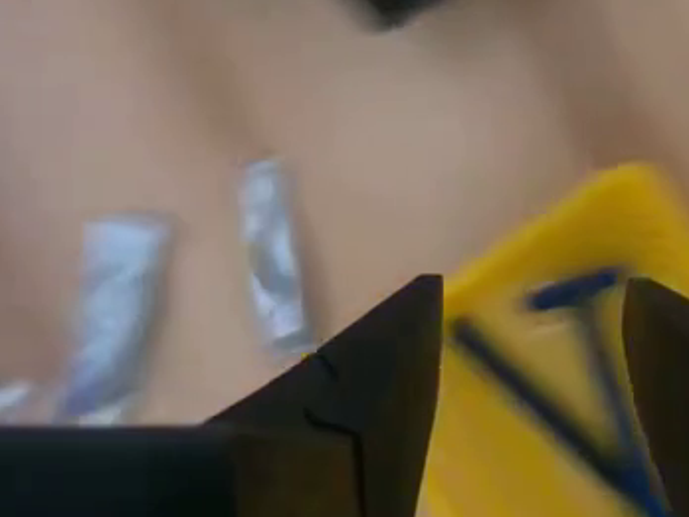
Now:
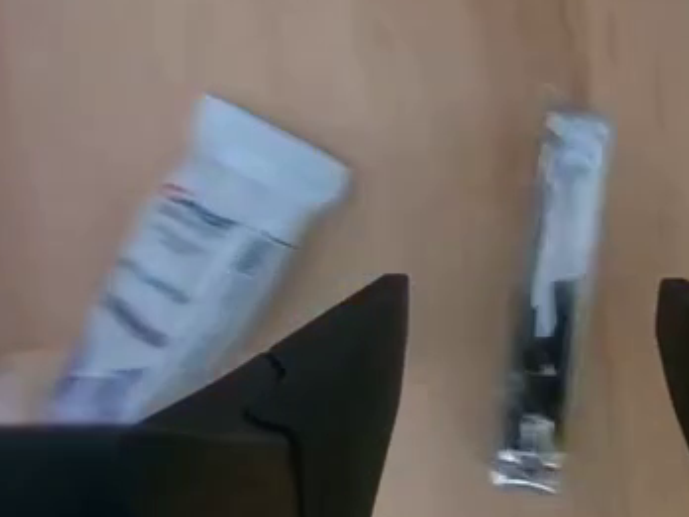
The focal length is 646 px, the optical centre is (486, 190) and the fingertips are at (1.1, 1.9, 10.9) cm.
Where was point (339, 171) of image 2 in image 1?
[153, 238]
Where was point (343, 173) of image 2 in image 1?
[155, 238]
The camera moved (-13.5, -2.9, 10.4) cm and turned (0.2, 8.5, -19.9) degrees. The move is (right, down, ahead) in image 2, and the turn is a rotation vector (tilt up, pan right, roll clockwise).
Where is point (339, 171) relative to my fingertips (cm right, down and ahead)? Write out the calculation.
Match in image 1: (153, 238)
Lens distortion: small
With the camera's turn undone = (153, 238) rotated by (-0.2, -8.5, 19.9) degrees = (26, 100)
Disparity in x = 26 - 339 = -313 px
Pixels from centre = 26 - 486 = -460 px
Depth = (focal length · move right - pixels from centre · move ahead) / disparity = (646 · (-13.5) - (-460) · 10.4) / (-313) = (-8721 - (-4784)) / (-313) = -3937 / (-313) = 12.6 cm
Right of the camera = (x - centre x) · depth / focal length = (339 - 486) · 12.6 / 646 = -2.9 cm
Down from the camera = (y - centre y) · depth / focal length = (171 - 190) · 12.6 / 646 = -0.4 cm
From the fingertips = (right, down, depth) - fingertips = (-2.9, -0.4, 12.6) - (1.1, 1.9, 10.9) = (-4.0, -2.3, 1.7) cm
Between the fingers? no
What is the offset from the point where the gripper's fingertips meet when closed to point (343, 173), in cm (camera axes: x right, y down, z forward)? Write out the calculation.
Match in image 1: (155, 238)
Lens distortion: small
With the camera's turn undone = (155, 238) rotated by (-0.2, -8.5, 19.9) degrees = (28, 101)
Disparity in x = 28 - 343 = -315 px
Pixels from centre = 28 - 486 = -458 px
Depth = (focal length · move right - pixels from centre · move ahead) / disparity = (646 · (-13.5) - (-458) · 10.4) / (-315) = (-8721 - (-4763.2)) / (-315) = -3957.8 / (-315) = 12.6 cm
Right of the camera = (x - centre x) · depth / focal length = (343 - 486) · 12.6 / 646 = -2.8 cm
Down from the camera = (y - centre y) · depth / focal length = (173 - 190) · 12.6 / 646 = -0.3 cm
From the fingertips = (right, down, depth) - fingertips = (-2.8, -0.3, 12.6) - (1.1, 1.9, 10.9) = (-3.9, -2.2, 1.7) cm
Between the fingers? no
